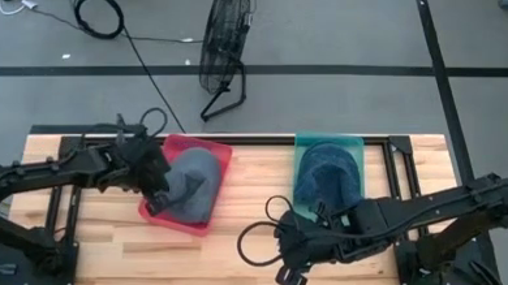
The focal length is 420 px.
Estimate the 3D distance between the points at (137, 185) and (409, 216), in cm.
57.2
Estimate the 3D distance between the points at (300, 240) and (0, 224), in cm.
55.9
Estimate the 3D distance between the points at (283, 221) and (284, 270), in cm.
8.7
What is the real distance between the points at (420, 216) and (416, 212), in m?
0.008
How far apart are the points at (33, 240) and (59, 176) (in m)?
0.205
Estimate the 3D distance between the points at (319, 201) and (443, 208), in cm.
22.2
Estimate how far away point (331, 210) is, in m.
0.788
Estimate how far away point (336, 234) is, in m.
0.636
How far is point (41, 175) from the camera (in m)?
0.733
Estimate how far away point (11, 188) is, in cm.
69.7
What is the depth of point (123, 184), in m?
0.886
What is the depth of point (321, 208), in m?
0.777
